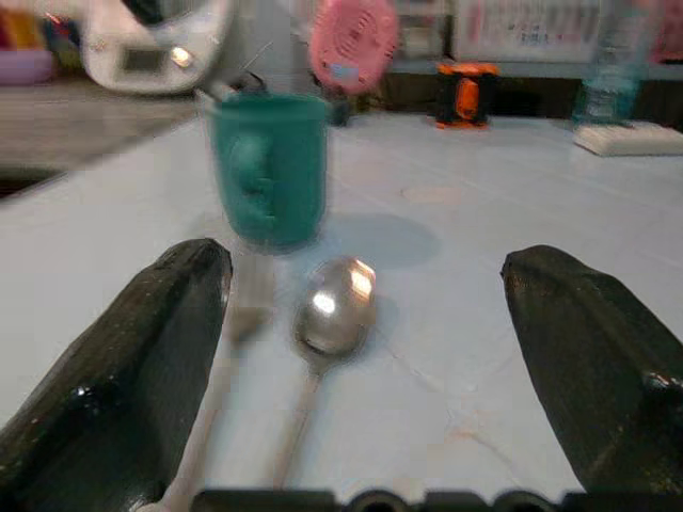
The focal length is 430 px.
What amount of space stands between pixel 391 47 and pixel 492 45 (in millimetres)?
156

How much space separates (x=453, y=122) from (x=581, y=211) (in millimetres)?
308

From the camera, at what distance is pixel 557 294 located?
0.08 m

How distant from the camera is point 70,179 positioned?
1.415 feet

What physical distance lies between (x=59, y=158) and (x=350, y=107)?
1.249ft

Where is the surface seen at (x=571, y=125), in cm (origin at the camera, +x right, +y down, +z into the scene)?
(34.7, -18.9, 65.0)

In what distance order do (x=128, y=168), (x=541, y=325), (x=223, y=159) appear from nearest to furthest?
(x=541, y=325), (x=223, y=159), (x=128, y=168)

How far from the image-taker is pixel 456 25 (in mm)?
656

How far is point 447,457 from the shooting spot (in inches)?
6.28

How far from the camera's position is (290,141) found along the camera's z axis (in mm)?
249

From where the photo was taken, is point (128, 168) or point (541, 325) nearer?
point (541, 325)

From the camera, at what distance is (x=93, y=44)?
2.783ft

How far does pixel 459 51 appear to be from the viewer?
2.199 ft

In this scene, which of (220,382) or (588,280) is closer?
(588,280)

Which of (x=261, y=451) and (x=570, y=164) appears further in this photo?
(x=570, y=164)

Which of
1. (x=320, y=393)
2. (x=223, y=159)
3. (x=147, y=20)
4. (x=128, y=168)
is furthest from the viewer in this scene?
(x=147, y=20)

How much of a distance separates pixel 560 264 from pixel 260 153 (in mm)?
192

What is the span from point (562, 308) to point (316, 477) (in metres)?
0.11

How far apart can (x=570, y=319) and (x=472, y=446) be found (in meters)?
0.11

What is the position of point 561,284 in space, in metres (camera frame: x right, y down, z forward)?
(0.040, 0.006, 0.079)

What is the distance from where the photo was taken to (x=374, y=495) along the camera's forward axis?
5.3cm

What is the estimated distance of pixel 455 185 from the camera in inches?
16.57

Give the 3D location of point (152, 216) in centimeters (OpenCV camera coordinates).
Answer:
(-15.4, -2.8, 35.0)
